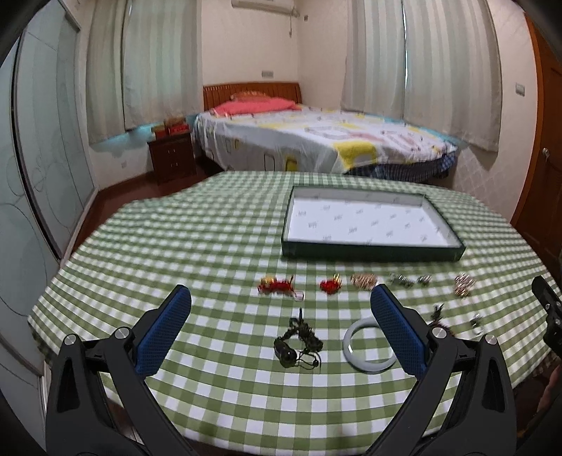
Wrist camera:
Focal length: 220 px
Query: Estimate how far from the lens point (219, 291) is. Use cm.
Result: 27.8 cm, roughly.
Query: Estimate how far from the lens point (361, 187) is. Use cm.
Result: 59.7 cm, roughly.
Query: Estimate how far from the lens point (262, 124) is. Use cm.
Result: 114.1 cm, roughly.
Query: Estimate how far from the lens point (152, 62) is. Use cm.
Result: 146.1 cm, roughly.
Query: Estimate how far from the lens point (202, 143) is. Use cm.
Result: 201.0 cm, roughly.
